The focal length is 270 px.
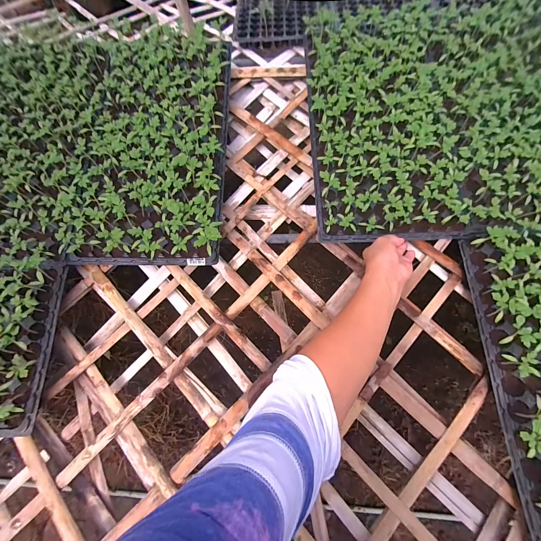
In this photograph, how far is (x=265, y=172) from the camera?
683 millimetres

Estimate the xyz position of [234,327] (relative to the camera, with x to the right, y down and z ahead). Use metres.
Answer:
(-0.073, 0.114, 0.545)

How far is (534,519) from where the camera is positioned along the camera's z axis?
1.228ft

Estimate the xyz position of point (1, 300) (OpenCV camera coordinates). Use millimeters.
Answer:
(-479, 53, 483)

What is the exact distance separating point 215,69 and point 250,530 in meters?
0.811

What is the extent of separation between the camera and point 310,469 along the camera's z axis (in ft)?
0.807

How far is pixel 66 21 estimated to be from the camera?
3.481ft

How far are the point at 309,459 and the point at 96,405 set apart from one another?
49.0cm

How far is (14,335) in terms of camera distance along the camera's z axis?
481 millimetres

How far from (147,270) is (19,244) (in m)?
0.233

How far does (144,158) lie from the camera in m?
0.575

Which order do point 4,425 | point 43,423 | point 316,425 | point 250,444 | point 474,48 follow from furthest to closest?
point 474,48
point 43,423
point 4,425
point 316,425
point 250,444

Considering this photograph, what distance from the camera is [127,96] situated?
2.084ft

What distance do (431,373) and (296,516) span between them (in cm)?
136.5

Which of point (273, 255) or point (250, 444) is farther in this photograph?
point (273, 255)

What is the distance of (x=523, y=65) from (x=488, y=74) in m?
0.113

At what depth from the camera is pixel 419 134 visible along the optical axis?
554mm

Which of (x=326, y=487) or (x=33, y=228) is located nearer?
(x=326, y=487)

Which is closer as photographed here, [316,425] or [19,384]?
[316,425]

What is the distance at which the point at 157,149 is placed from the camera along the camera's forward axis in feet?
1.880

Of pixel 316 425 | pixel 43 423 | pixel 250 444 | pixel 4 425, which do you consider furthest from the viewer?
pixel 43 423

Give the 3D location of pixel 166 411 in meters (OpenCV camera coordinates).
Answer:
(-0.480, 0.649, 1.246)

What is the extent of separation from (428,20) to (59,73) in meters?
0.928
